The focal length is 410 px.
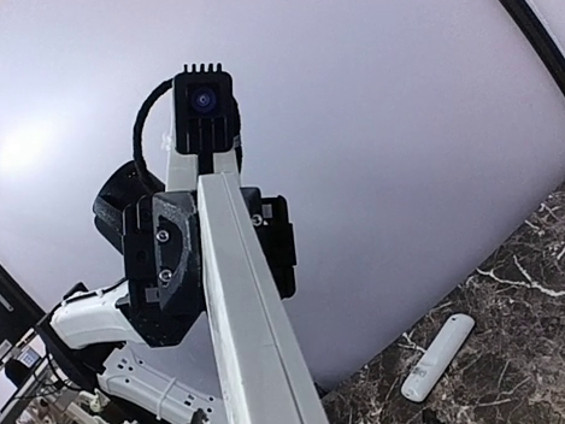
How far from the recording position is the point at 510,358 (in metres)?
0.422

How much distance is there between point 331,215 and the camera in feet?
2.137

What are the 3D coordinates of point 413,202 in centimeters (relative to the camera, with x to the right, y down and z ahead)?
(21.4, -1.6, 65.1)

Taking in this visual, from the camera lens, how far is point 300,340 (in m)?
0.692

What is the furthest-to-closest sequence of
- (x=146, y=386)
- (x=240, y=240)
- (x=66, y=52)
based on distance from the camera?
(x=66, y=52)
(x=146, y=386)
(x=240, y=240)

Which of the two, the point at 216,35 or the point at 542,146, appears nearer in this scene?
the point at 216,35

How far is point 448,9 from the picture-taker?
59.1 centimetres

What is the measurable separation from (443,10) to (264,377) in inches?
26.99

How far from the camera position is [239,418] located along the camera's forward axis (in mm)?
79

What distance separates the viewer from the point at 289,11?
590mm

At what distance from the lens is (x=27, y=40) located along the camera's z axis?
0.581 meters

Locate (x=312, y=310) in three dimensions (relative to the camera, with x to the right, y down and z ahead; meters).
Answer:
(0.050, 0.165, 0.681)

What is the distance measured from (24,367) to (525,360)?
0.942 m

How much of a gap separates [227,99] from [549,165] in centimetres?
65.9

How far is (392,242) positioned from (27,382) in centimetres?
82.2

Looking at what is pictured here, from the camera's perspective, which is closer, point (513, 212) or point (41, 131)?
point (41, 131)

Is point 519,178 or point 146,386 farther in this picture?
point 519,178

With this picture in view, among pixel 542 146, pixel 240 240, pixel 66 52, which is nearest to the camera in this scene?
pixel 240 240

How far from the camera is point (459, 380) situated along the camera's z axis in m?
0.459

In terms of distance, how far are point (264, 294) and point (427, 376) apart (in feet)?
1.560

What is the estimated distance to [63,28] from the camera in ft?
1.908

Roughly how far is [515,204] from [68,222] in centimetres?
78.1

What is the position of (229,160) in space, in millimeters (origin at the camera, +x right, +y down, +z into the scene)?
(-32, -31, 248)
